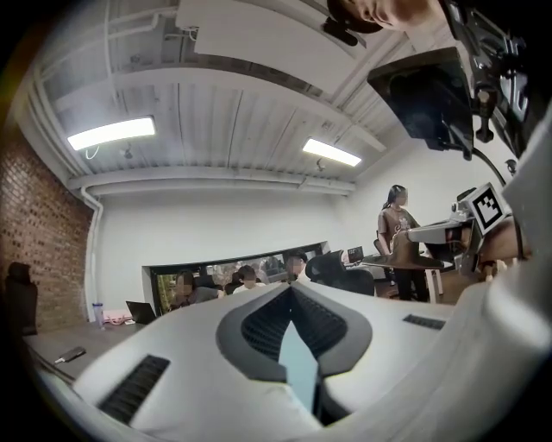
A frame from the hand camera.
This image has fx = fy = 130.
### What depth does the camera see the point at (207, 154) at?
1.61 m.

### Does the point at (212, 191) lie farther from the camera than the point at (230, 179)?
Yep.

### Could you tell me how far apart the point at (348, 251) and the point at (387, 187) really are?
1.46 m.

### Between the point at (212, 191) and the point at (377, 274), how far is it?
3.57 m.

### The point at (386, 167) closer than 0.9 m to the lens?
Nope.

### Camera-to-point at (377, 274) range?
2.22 m.

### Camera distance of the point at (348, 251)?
2.13 m.

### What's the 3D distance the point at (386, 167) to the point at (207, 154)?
3.15 m.

